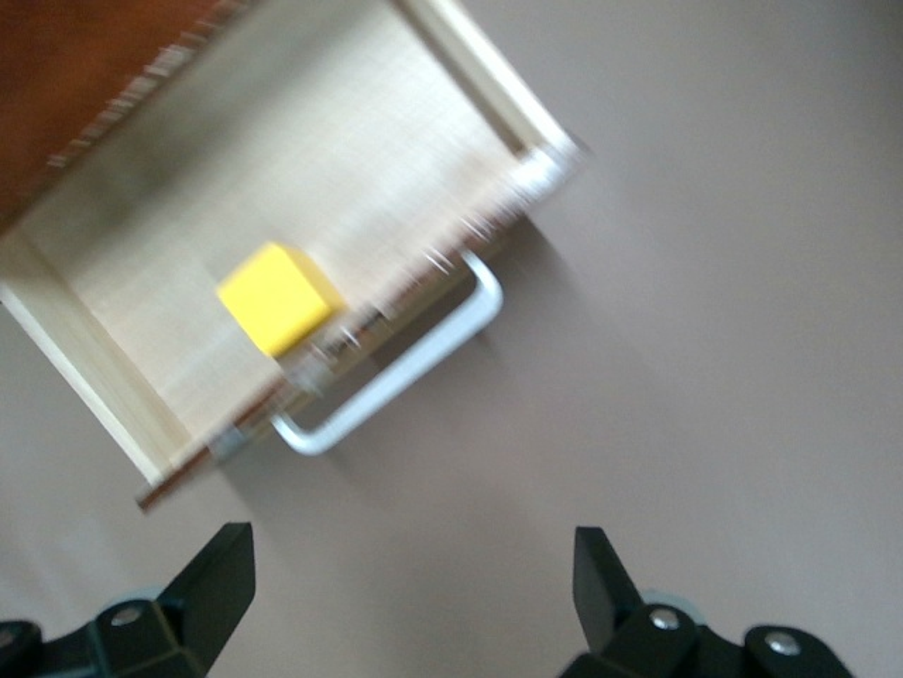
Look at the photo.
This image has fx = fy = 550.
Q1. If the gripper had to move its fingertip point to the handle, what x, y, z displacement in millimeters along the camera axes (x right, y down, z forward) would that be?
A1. [27, -80, 164]

